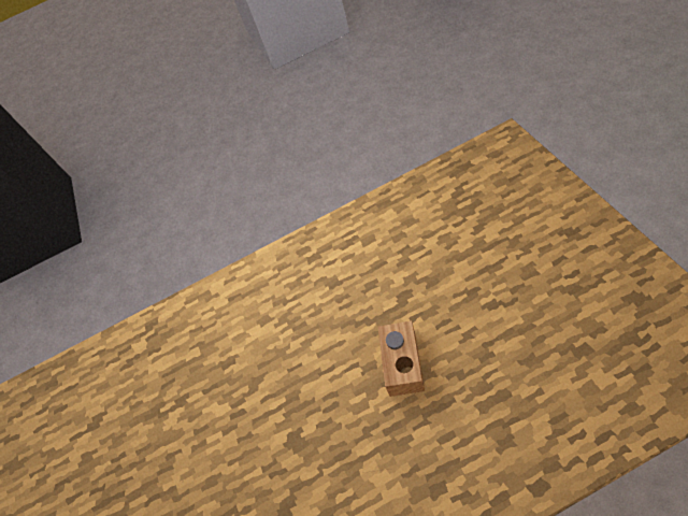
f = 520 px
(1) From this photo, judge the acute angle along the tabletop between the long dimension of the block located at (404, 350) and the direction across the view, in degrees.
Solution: 86
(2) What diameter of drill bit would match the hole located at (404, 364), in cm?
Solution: 2.8
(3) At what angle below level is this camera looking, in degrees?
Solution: 53
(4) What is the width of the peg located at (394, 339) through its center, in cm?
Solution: 2.8
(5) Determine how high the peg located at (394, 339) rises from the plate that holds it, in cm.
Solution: 0.8
